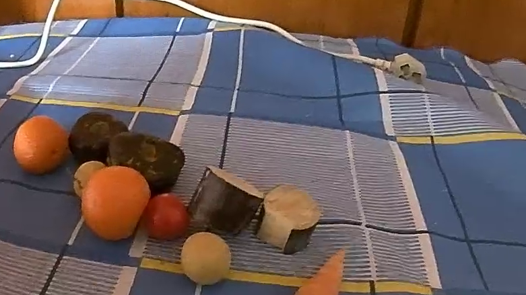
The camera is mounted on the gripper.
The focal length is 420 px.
grip width for the large orange at x=116, y=195 (mm)	34
grip width for the red fruit at x=164, y=220 (mm)	25
the red fruit at x=164, y=220 distance to camera (mm)	221
the large orange at x=116, y=195 depth (from camera) (mm)	211
